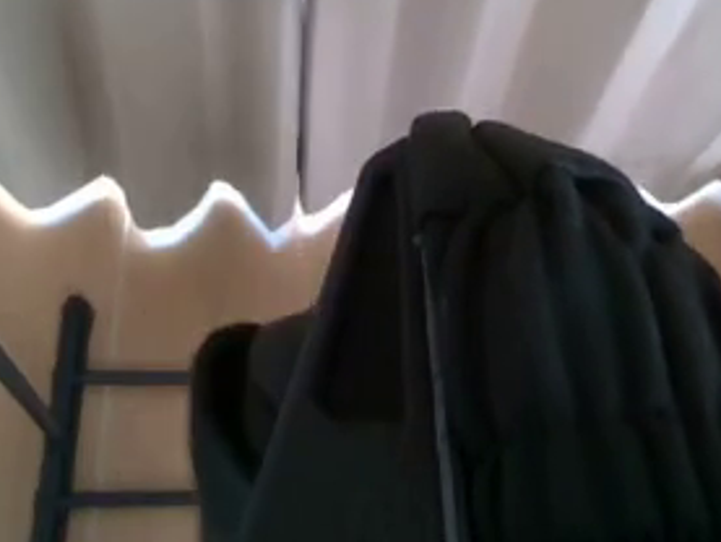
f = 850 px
Q: does the camera sit more than 0.5 metres from the spot at (x=152, y=313)
Write 1 for yes and 0 for no.
A: 1
Q: does the camera sit more than 2 metres from the spot at (x=191, y=157)
Write 1 for yes and 0 for no.
A: 0
Q: does the camera sit more than 3 metres from the spot at (x=383, y=118)
Write 1 for yes and 0 for no.
A: 0
Q: does the camera sit more than 1 metre from the spot at (x=123, y=316)
Write 1 for yes and 0 for no.
A: 1
Q: does the camera sit more than 0.6 metres from the spot at (x=501, y=9)
Write 1 for yes and 0 for no.
A: 1
Q: does the camera sit more than 2.5 metres from the spot at (x=149, y=371)
Write 1 for yes and 0 for no.
A: 0
